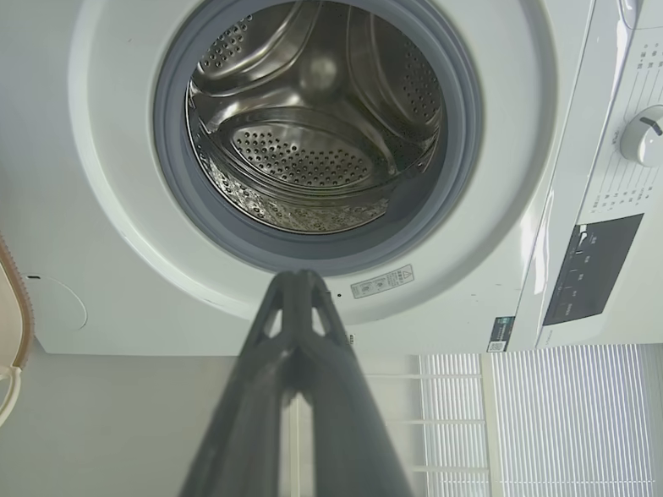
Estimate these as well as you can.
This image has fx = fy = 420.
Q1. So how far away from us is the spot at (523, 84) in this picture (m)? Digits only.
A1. 0.402

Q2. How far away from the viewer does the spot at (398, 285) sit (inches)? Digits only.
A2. 21.8

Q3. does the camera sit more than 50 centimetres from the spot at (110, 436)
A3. yes

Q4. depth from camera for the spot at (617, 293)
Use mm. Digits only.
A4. 572

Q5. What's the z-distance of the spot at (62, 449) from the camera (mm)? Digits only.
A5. 693

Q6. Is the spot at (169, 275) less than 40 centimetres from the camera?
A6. no

